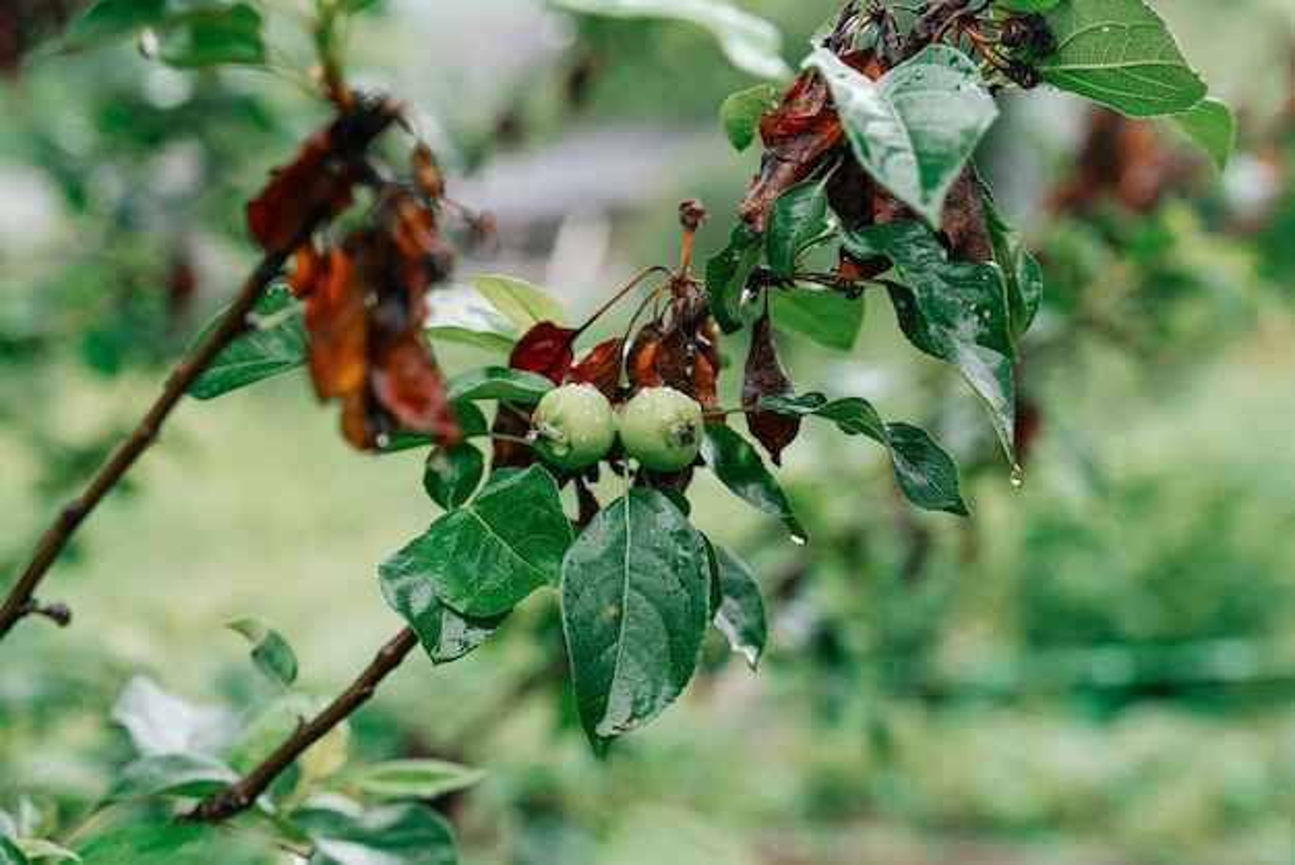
> Hey, how wide's the dark stem at x=303, y=737?
6 mm
> So how long's the pair of green apples?
a. 44 mm
b. 75 mm
a
> how big is the green leaf at x=634, y=611 lengthwise
a. 67 mm
b. 31 mm
a
> Checking: how far is the green leaf at x=634, y=611 from my camera right now?
a. 517 mm
b. 107 mm
c. 49 mm
d. 235 mm
a
> Say the depth of the pair of green apples.
a. 523 mm
b. 1084 mm
a
